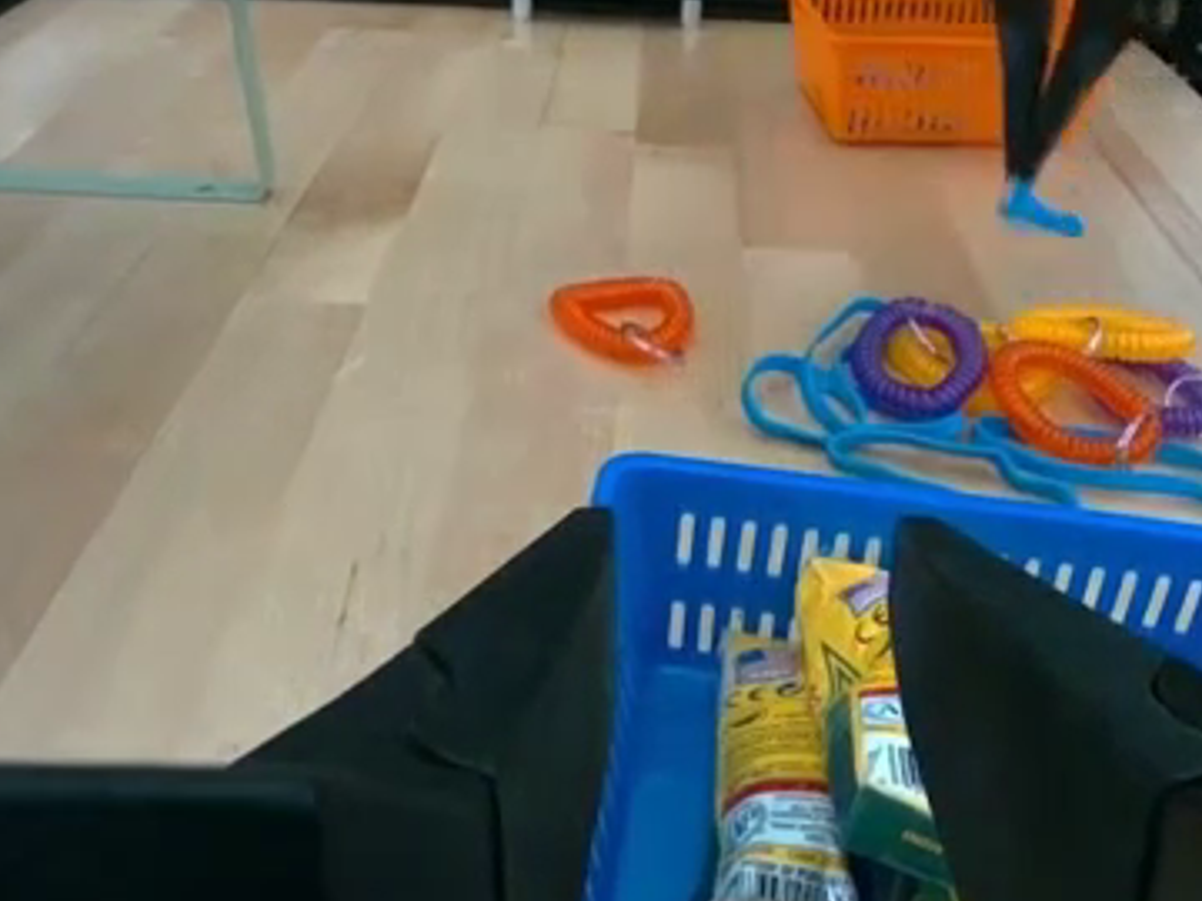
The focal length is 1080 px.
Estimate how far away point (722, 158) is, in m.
0.513
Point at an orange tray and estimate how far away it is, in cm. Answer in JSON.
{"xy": [906, 41], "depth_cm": 50.4}
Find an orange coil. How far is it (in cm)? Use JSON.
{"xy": [1023, 358], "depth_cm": 36.3}
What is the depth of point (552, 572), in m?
0.089
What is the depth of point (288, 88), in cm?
58.9
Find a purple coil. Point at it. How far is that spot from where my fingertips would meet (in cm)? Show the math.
Where the fingertips would meet: at (743, 560), depth ≈ 11.0 cm
Purple coil: at (906, 402), depth ≈ 34.9 cm
Forward = object depth - fingertip depth = 34.9 - 11.0 = 23.9 cm
Right of the fingertips ≈ 7.5 cm
Down from the fingertips ≈ -0.9 cm
Straight-line distance = √(forward² + right² + down²) = √(23.9² + 7.5² + (-0.9)²) = 25.1 cm
